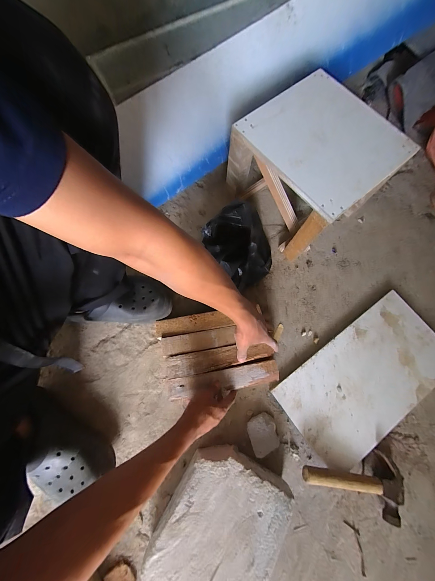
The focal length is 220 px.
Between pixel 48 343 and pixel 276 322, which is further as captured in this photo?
pixel 276 322

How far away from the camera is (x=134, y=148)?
54.3 cm

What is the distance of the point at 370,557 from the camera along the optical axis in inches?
17.33

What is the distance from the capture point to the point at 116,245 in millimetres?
193

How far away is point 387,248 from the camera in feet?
2.06

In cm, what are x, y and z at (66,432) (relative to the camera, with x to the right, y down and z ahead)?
(-30.7, 28.8, 44.1)

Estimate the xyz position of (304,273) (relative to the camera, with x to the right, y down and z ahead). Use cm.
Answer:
(24.0, -4.8, 60.1)

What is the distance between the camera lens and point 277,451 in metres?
0.48

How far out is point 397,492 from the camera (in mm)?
443

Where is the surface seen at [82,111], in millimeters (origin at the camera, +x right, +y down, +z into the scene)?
(-110, -146, 177)

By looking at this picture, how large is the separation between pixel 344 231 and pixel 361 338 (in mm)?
310

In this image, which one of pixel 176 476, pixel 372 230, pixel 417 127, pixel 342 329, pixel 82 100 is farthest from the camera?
pixel 417 127

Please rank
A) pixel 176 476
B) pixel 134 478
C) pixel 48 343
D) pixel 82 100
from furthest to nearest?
pixel 176 476, pixel 48 343, pixel 134 478, pixel 82 100

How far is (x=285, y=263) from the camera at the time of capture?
607 millimetres

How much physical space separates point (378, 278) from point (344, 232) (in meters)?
0.16

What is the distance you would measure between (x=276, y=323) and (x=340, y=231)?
13.39 inches

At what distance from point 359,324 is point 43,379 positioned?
78.1 centimetres

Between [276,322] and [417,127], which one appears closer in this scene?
[276,322]

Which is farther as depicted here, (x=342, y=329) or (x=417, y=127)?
(x=417, y=127)

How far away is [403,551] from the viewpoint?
1.452ft

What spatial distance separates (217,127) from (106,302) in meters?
0.55

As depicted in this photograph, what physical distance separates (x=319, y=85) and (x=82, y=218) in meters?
0.61

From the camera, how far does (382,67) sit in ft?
2.40
